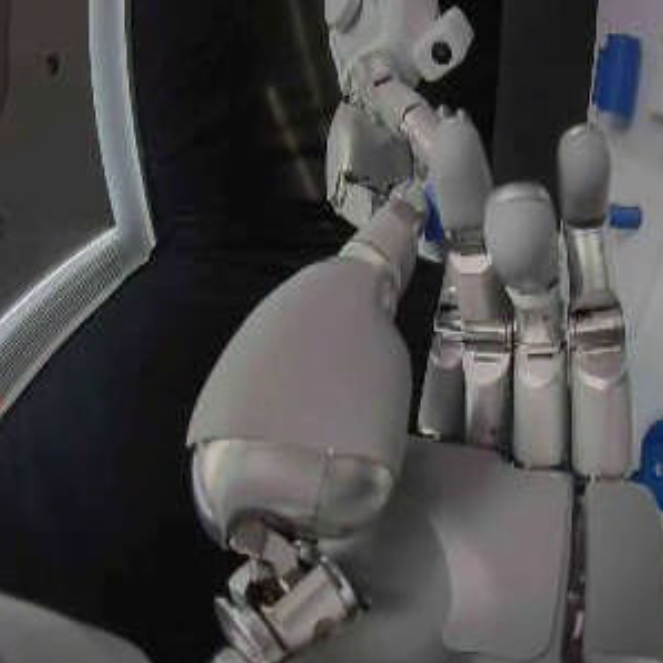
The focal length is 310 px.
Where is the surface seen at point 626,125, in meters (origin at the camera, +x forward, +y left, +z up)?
(0.148, -0.250, 0.138)

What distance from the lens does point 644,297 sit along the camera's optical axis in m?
0.152

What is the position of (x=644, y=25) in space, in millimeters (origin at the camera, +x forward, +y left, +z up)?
(95, -242, 194)

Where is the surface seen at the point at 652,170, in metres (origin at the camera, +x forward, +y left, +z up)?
(0.128, -0.246, 0.093)

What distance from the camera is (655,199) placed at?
0.128 meters

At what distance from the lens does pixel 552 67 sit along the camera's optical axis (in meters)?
0.263

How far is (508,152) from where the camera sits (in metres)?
0.452

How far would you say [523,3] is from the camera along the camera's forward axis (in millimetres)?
305

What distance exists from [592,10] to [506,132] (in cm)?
30.1

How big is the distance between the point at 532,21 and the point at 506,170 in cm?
23.1

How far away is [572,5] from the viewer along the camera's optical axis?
18.8 cm

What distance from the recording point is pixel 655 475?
132mm

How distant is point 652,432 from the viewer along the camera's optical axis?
14.1 cm

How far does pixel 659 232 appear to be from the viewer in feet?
0.414
